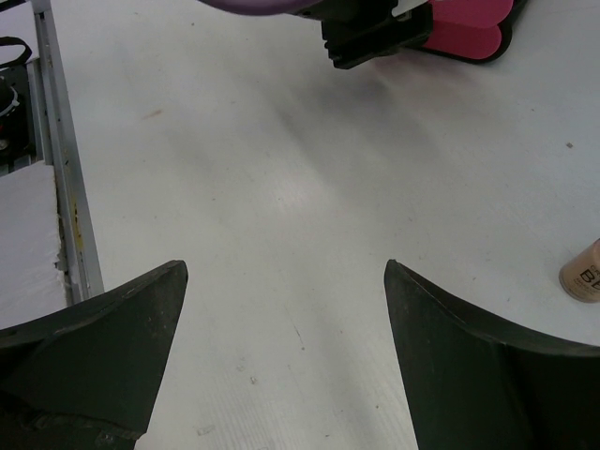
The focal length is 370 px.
The metal rail at x=61, y=159 sits 46.2 centimeters from the camera.
Measured from the camera, the beige cosmetic bottle at x=581, y=272 is 27.4 centimeters away.
The camera sees the spot at pixel x=212, y=407 at a depth of 29.4 centimeters.
The picture puts the spot at pixel x=325, y=265 at a depth of 33.9 centimeters.
Looking through the camera, the spot at pixel x=69, y=294 is about 36.5 centimeters away.
The scene depth at the spot at pixel x=142, y=176 is 42.4 centimeters.
Measured point to point, the spot at pixel x=299, y=410 and the beige cosmetic bottle at x=581, y=272 are 24.0 centimeters apart.
